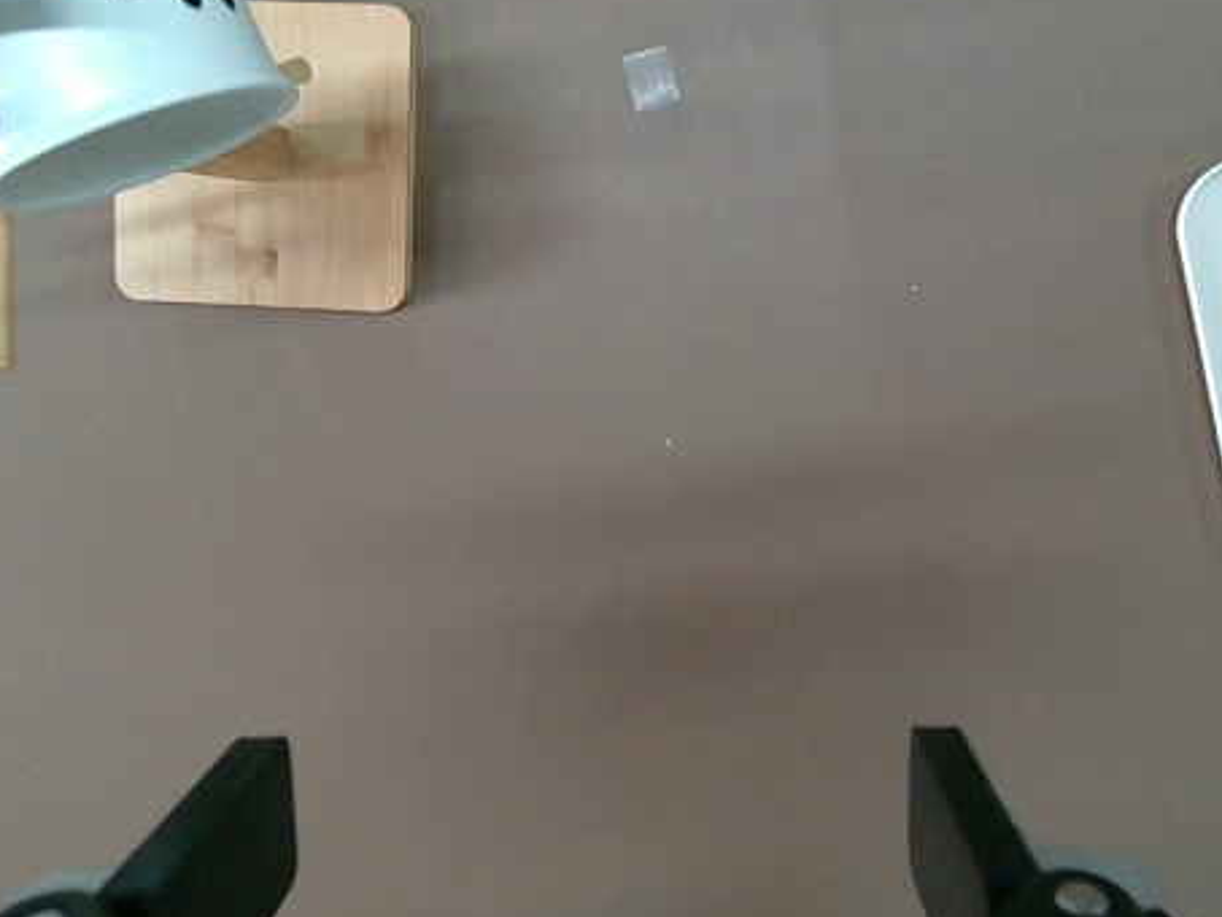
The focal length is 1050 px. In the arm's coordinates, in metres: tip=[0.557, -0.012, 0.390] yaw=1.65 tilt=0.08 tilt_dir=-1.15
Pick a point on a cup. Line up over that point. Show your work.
Cup: at (93, 57)
Spot straight below the gripper: (713, 391)
Offset right in the picture ≈ -0.142 m
Offset up in the picture ≈ 0.130 m
Picture right, in the arm's axes = (cos(yaw), sin(yaw)) = (cos(1.65), sin(1.65)) = (-0.079, 0.997)
Picture up, in the arm's axes = (-sin(yaw), cos(yaw)) = (-0.997, -0.079)
Move = offset right × picture right + offset up × picture up = -0.142 × (-0.079, 0.997) + 0.130 × (-0.997, -0.079) = (-0.118, -0.152) m
New position = tip + move = (0.557, -0.012) + (-0.118, -0.152) = (0.439, -0.164) m
Distance to move = √((-0.118)² + (-0.152)²) = 0.192 m
Lined up already (within 0.02 m)? 0.192 ≥ 0.02, so no
